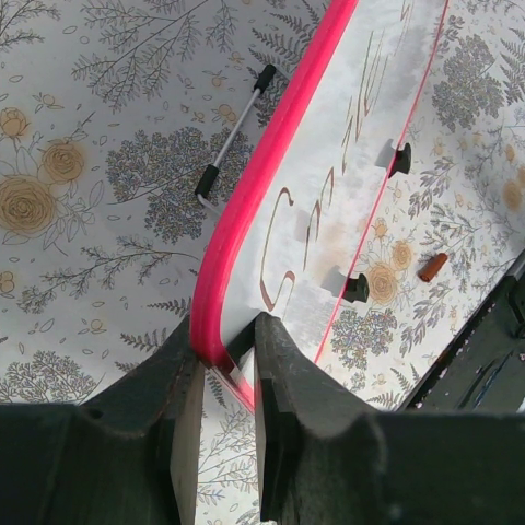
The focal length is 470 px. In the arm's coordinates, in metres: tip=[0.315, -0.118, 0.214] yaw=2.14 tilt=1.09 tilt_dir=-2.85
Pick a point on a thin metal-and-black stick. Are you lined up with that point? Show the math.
Thin metal-and-black stick: at (210, 178)
Going straight down, the gripper lands at: (98, 331)
Offset right in the picture ≈ 0.079 m
Offset up in the picture ≈ 0.122 m
Picture right, in the arm's axes = (cos(yaw), sin(yaw)) = (cos(2.14), sin(2.14)) = (-0.539, 0.842)
Picture up, in the arm's axes = (-sin(yaw), cos(yaw)) = (-0.842, -0.539)
Move = offset right * picture right + offset up * picture up = 0.079 * (-0.539, 0.842) + 0.122 * (-0.842, -0.539) = (-0.145, 0.001) m
New position = tip + move = (0.315, -0.118) + (-0.145, 0.001) = (0.170, -0.117) m
Length of the move = sqrt((-0.145)^2 + 0.001^2) = 0.145 m
Lined up (within 0.02 m)? 0.145 >= 0.02, so no
